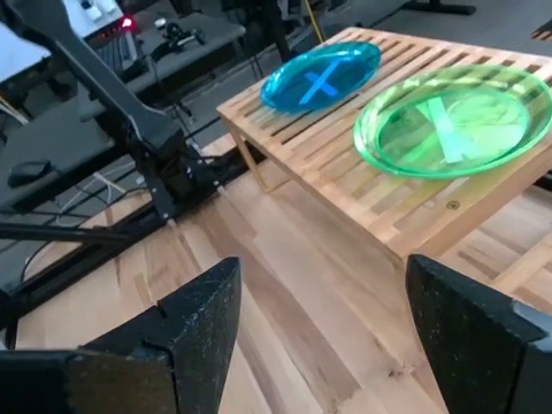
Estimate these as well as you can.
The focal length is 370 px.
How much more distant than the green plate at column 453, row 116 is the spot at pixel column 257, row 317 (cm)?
14.3

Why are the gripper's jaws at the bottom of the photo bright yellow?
They aren't yellow; the gripper's jaws are black.

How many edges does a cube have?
A cube has twelve edges.

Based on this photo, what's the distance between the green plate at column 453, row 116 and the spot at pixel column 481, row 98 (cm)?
3.0

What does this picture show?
Between a black gripper's two jaws is a wooden tabletop with a slatted wooden rack holding a translucent blue plate and a translucent green one, with black equipment to the left.

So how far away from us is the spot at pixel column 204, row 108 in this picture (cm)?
328.9

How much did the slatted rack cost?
The photo can't tell us the price of the rack.

